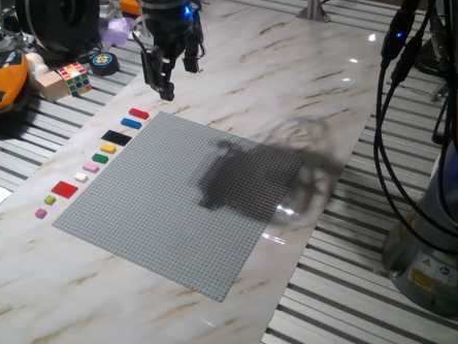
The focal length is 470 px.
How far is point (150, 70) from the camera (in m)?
0.732
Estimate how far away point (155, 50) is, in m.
0.721
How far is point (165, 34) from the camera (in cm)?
71.5
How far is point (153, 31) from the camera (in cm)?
71.9
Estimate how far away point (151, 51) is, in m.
0.715
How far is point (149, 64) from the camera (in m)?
0.731
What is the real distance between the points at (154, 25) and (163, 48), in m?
0.036
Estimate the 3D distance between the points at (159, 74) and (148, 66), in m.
0.021
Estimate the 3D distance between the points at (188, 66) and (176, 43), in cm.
10.8
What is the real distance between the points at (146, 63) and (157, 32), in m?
0.049
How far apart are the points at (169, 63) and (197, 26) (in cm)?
9.6
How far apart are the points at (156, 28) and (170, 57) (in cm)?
5.3
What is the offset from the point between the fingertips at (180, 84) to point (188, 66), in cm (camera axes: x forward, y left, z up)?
2.2, -1.2, 3.6
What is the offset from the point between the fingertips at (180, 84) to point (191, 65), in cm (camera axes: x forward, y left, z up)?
1.7, -1.8, 3.7
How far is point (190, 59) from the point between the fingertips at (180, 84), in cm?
4.9
